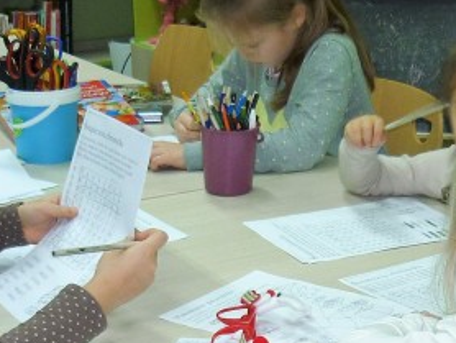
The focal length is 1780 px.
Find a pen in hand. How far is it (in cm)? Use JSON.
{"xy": [92, 248], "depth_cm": 221.4}
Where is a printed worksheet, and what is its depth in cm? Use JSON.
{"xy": [289, 310], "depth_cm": 208.5}
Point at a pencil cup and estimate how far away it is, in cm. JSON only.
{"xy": [45, 125], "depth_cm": 269.1}
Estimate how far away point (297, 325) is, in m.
2.048
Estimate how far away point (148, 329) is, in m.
2.062
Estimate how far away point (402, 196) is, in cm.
255.1
